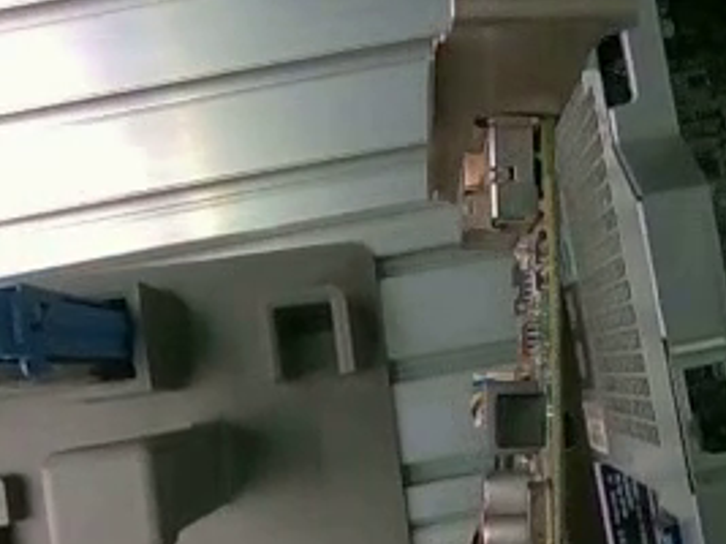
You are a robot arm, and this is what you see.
Is the point at (534, 501) further away from the camera than the point at (670, 417)? (yes/no)
Answer:
No.
Does the gap between the lens and the point at (398, 134) exceed 10 inches? (yes/no)
Answer:
Yes.
What's the z-distance of the point at (229, 338) from the camera in inches? Use a full sentence.
Answer:
The camera's distance to the point at (229, 338) comes out to 16.1 inches.
what is distance of the point at (319, 412) to the camera
Measure in inches. Answer in a sentence.
Answer:
From the lens, the point at (319, 412) is about 15.9 inches away.
Do you think the point at (275, 140) or the point at (721, 420) is closer to the camera? Answer in a sentence.
Answer:
Checking the point at (275, 140) against the point at (721, 420), the one with less depth is the point at (721, 420).
I'd like to know the distance between the point at (229, 338) and the point at (670, 417). Measure in inches. Answer in a sentence.
Answer:
The estimated distance from the point at (670, 417) to the point at (229, 338) is 8.1 inches.
